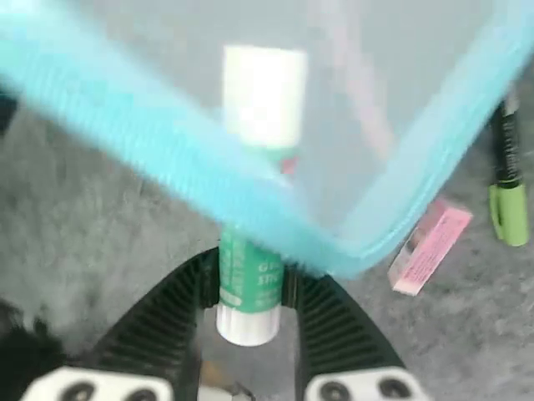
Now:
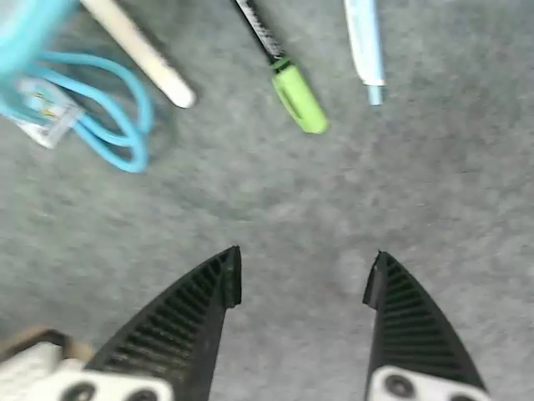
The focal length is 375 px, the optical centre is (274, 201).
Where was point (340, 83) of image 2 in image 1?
out of view
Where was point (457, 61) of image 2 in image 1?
out of view
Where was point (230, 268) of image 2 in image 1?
on the gripper
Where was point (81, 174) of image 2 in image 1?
hidden
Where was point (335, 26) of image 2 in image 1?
out of view
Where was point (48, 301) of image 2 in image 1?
hidden
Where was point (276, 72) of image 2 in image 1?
[502, 183]
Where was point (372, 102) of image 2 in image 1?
out of view
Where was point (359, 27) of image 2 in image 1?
out of view
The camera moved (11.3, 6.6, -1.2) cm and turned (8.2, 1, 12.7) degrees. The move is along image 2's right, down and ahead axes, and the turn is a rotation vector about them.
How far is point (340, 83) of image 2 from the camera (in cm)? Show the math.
Match in image 1: out of view, so can't triangulate
Depth ~ 22.4 cm
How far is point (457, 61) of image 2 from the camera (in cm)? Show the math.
Match in image 1: out of view, so can't triangulate
Depth ~ 22.5 cm
